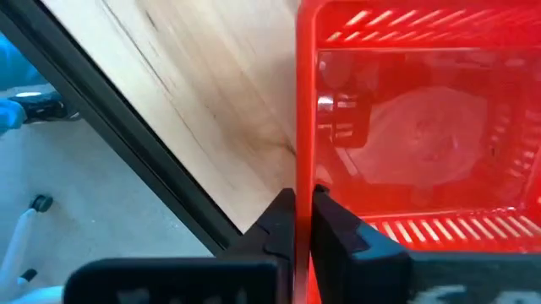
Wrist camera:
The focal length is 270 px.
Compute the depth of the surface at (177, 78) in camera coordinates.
0.127 meters
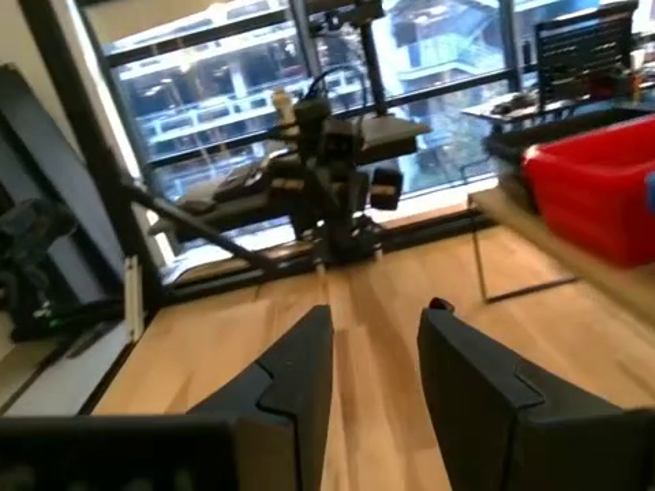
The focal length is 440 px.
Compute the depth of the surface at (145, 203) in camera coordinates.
0.763 meters
